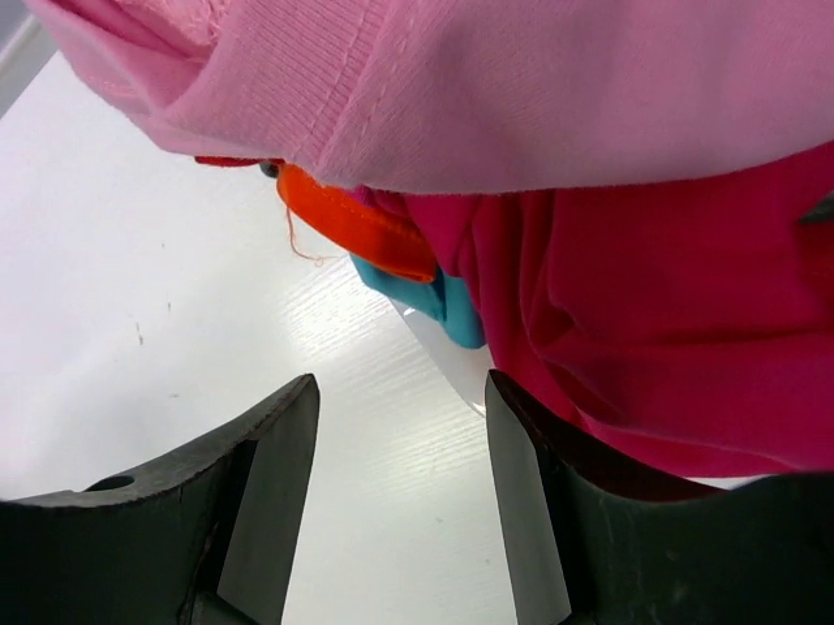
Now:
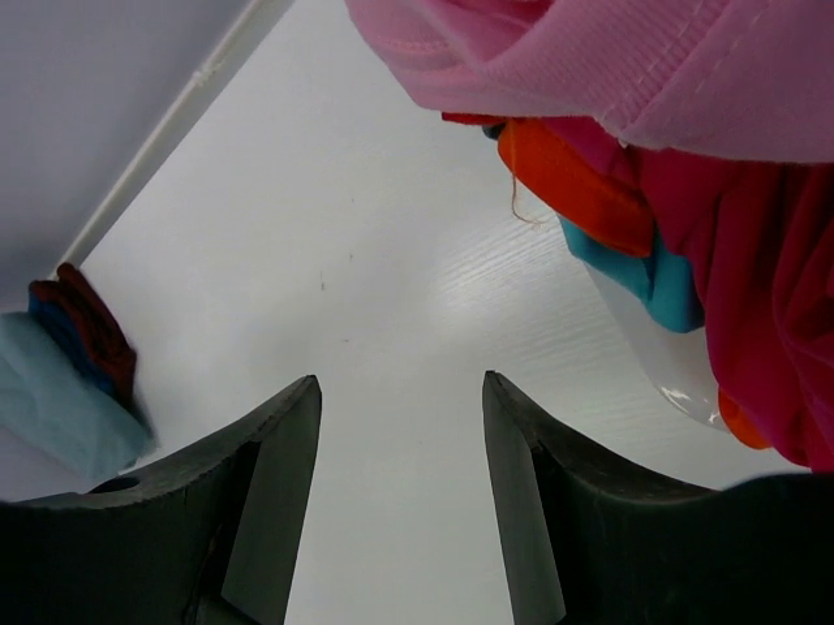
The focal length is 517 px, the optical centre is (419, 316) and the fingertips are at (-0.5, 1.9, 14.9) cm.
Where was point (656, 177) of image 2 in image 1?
[417, 207]
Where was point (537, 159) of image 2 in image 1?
[312, 196]
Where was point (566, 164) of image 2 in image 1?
[341, 200]
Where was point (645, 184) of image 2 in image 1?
[412, 213]
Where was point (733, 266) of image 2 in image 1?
[493, 284]
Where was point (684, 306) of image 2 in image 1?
[473, 324]
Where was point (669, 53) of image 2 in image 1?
[331, 99]
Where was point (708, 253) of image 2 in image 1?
[474, 273]
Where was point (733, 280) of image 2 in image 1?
[496, 297]
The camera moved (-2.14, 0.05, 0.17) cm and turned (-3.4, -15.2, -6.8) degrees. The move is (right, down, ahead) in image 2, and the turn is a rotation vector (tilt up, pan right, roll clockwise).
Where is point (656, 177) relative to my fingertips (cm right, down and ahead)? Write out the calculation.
In image 1: (417, 207)
Lens distortion: small
With the camera's turn undone = (417, 207) rotated by (3.4, 15.2, 6.8) degrees = (574, 178)
Shift in x = 574 − 656 = -82 px
Pixels from centre = 574 − 419 = 155 px
Depth = (focal length × move right − pixels from centre × move ahead) ÷ shift = (517 × (-2.14) − 155 × 0.17) ÷ (-82) = (-1106.38 − 26.35) ÷ (-82) = -1132.73 ÷ (-82) = 13.8 cm
Right of the camera = (x − centre x) × depth ÷ focal length = (656 − 419) × 13.8 ÷ 517 = 6.3 cm
Down from the camera = (y − centre y) × depth ÷ focal length = (177 − 316) × 13.8 ÷ 517 = -3.7 cm
From the fingertips = (right, down, depth) − fingertips = (6.3, -3.7, 13.8) − (-0.5, 1.9, 14.9) = (6.8, -5.6, -1.1) cm
Between the fingers? no
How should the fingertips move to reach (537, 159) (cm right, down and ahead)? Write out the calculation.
In image 1: (312, 196)
Lens distortion: small
With the camera's turn undone = (312, 196) rotated by (3.4, 15.2, 6.8) degrees = (467, 161)
Shift in x = 467 − 537 = -70 px
Pixels from centre = 467 − 419 = 48 px
Depth = (focal length × move right − pixels from centre × move ahead) ÷ shift = (517 × (-2.14) − 48 × 0.17) ÷ (-70) = (-1106.38 − 8.16) ÷ (-70) = -1114.54 ÷ (-70) = 15.9 cm
Right of the camera = (x − centre x) × depth ÷ focal length = (537 − 419) × 15.9 ÷ 517 = 3.6 cm
Down from the camera = (y − centre y) × depth ÷ focal length = (159 − 316) × 15.9 ÷ 517 = -4.8 cm
From the fingertips = (right, down, depth) − fingertips = (3.6, -4.8, 15.9) − (-0.5, 1.9, 14.9) = (4.1, -6.7, 1.0) cm
Between the fingers? no
